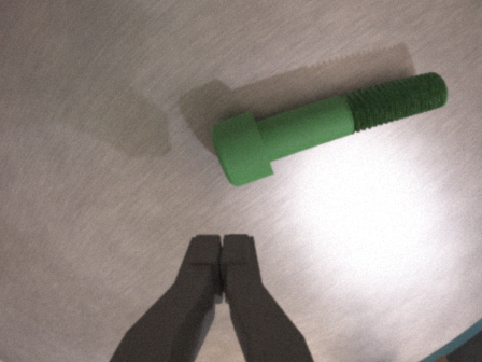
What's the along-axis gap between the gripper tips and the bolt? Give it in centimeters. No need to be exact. 3 cm
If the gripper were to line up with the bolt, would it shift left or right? right
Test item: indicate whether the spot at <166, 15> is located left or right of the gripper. left
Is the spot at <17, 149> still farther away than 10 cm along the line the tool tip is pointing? nope
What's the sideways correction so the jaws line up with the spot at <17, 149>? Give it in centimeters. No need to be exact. 14 cm to the left
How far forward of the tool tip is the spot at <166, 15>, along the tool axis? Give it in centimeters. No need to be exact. 6 cm
